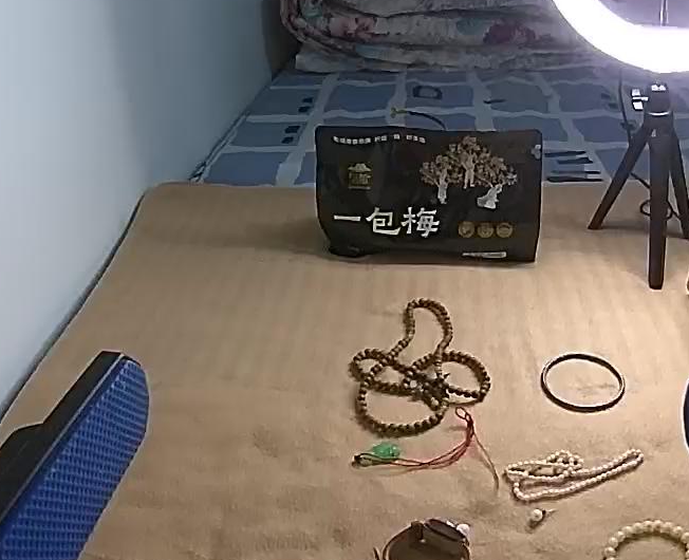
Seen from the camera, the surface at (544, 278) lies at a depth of 64.7 cm.
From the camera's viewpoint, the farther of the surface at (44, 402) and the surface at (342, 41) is the surface at (342, 41).
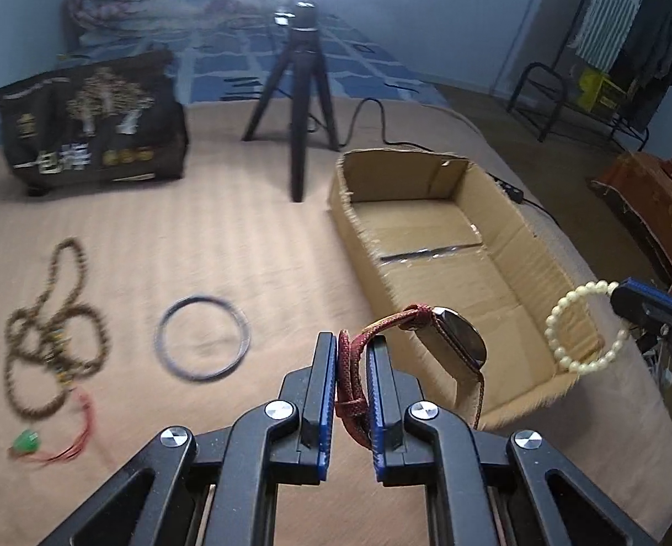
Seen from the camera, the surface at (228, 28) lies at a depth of 78.7 cm.
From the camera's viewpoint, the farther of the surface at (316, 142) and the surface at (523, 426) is the surface at (316, 142).
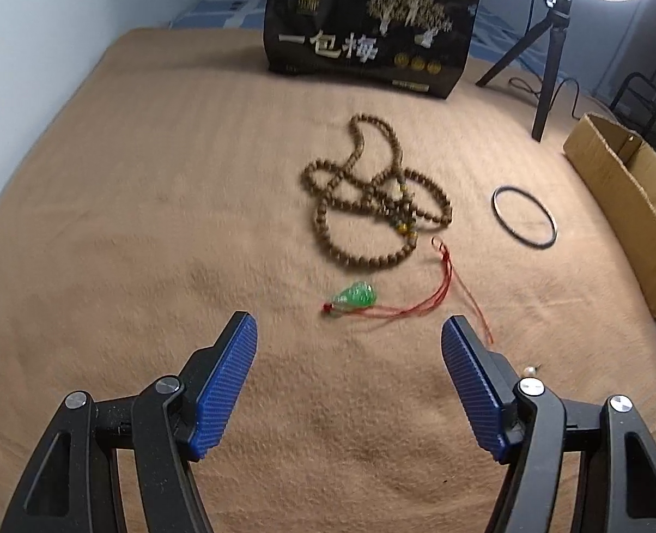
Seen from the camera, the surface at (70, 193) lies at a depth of 21.0 cm.
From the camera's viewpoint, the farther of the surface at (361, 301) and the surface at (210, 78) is the surface at (210, 78).
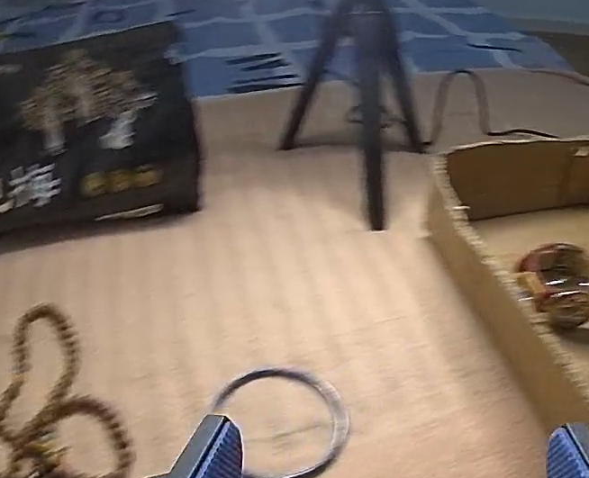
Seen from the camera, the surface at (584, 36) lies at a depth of 181.6 cm.
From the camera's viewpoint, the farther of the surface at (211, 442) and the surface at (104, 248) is the surface at (104, 248).
